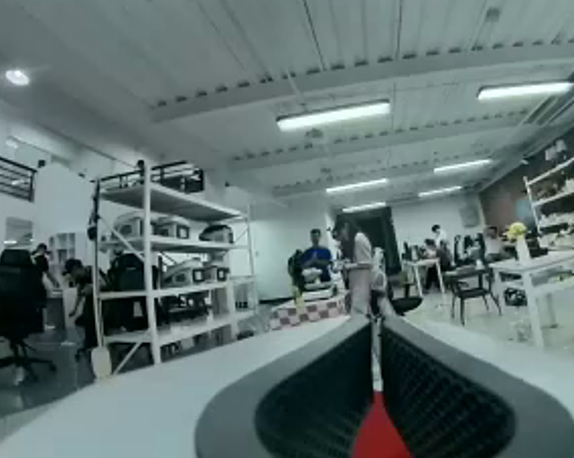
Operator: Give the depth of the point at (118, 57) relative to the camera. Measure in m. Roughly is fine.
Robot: 2.49 m.
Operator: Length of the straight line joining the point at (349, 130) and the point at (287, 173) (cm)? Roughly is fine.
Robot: 170 cm.
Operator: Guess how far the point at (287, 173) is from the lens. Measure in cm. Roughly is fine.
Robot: 576 cm.
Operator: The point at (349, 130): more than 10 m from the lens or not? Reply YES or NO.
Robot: NO.
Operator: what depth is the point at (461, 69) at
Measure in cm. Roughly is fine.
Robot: 246 cm.
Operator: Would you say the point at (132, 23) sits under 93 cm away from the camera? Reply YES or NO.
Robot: NO.
